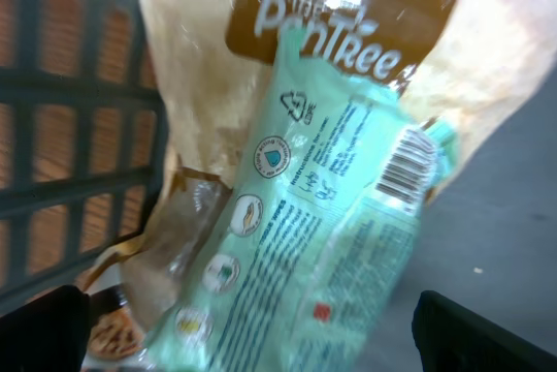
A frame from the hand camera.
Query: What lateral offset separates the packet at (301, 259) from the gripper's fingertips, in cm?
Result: 1.9 right
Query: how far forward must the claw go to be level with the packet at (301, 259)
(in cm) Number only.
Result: 2.2
